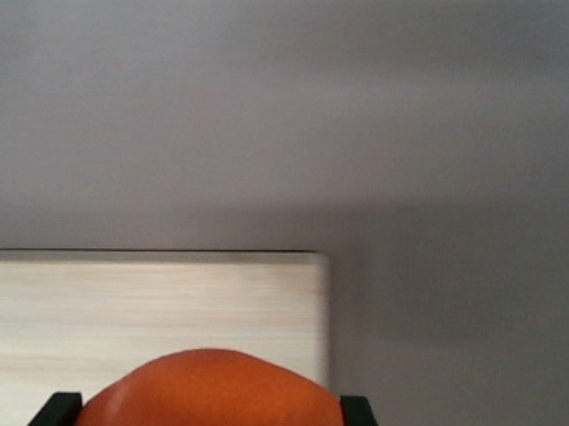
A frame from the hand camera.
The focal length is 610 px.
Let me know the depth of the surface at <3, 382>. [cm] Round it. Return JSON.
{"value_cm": 33}
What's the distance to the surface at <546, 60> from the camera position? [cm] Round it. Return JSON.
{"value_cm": 28}
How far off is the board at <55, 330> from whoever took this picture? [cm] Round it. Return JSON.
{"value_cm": 32}
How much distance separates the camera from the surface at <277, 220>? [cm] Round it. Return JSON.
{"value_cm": 31}
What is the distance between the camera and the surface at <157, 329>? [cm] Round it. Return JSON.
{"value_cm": 31}
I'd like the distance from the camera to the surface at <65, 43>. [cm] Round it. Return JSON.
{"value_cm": 28}
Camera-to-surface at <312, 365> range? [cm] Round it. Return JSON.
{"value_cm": 32}
